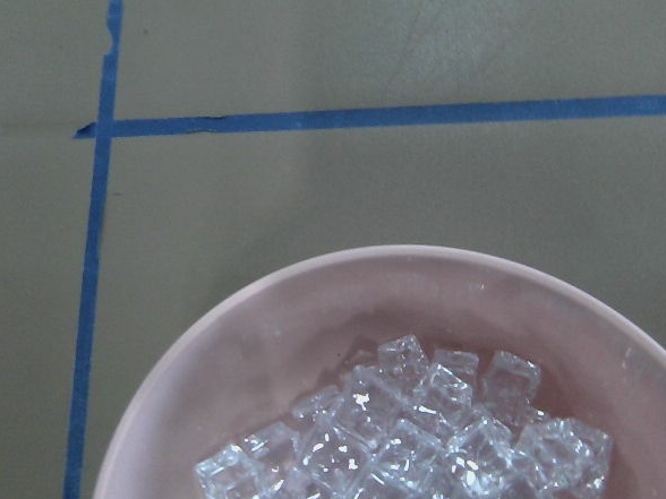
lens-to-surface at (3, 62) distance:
31.6 cm
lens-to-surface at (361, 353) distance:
23.4 cm
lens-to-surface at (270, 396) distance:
23.2 cm
